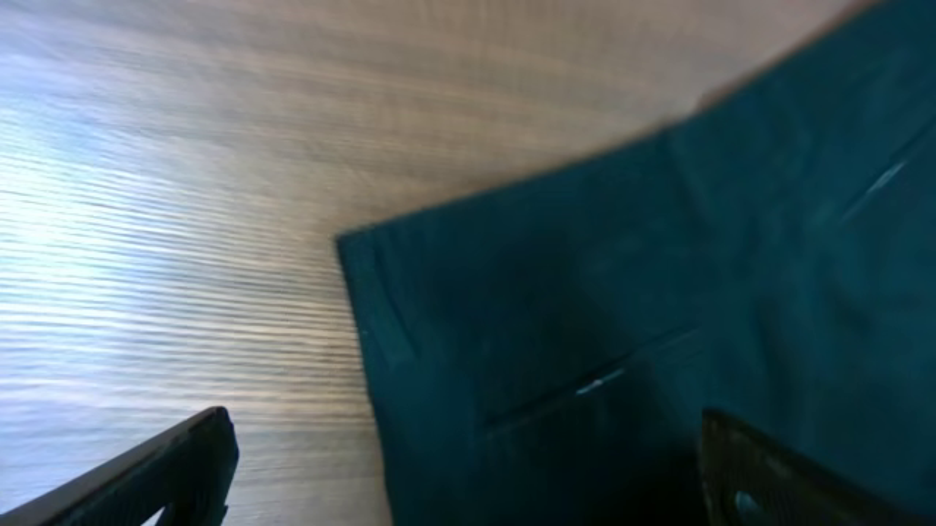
**Question:** Depth estimate for the black shorts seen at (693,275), please.
1. 24.3 cm
2. 13.3 cm
3. 44.6 cm
**Answer:** 1.

**Question:** The black shorts are on the left or the right of the end effector?
1. right
2. left
**Answer:** 1.

